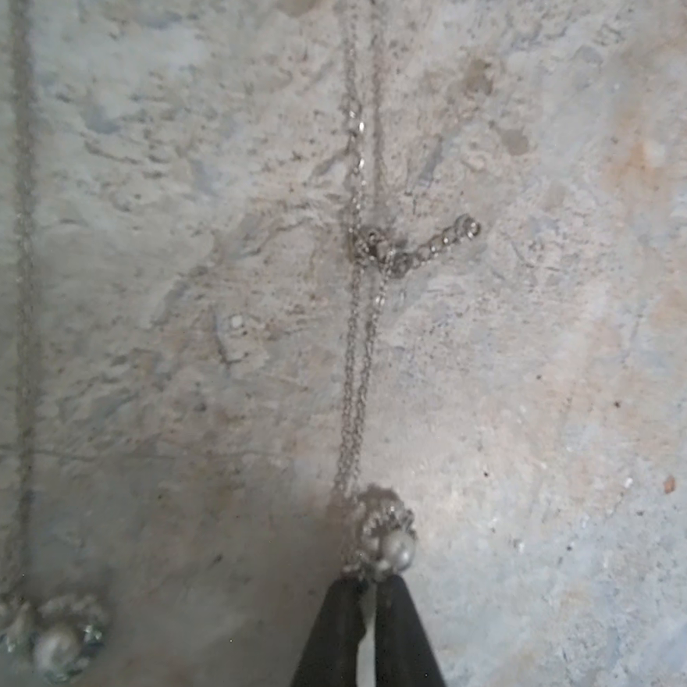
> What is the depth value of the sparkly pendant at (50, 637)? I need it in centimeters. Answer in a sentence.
The depth is 7.9 centimetres.
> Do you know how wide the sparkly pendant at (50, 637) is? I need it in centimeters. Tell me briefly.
Probably around 1.4 centimetres.
